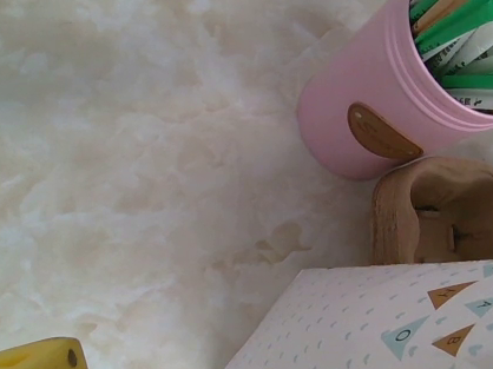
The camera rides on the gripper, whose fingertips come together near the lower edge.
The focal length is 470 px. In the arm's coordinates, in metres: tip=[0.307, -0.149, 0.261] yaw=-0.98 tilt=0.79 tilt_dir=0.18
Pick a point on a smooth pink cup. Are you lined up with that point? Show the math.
Smooth pink cup: at (378, 91)
Where the gripper would land, going straight down: (160, 327)
Gap right in the image ≈ 0.104 m
Gap up in the image ≈ 0.140 m
Image right, in the arm's axes = (cos(yaw), sin(yaw)) = (cos(-0.98), sin(-0.98)) = (0.557, -0.830)
Image up, in the arm's axes = (-sin(yaw), cos(yaw)) = (0.830, 0.557)
Move = gap right * image right + gap up * image up = 0.104 * (0.557, -0.830) + 0.140 * (0.830, 0.557) = (0.174, -0.008) m
Goal = tip + move = (0.307, -0.149) + (0.174, -0.008) = (0.481, -0.157) m
Length of the move = sqrt(0.174^2 + (-0.008)^2) = 0.174 m
Lined up (within 0.02 m)? 0.174 >= 0.02, so no
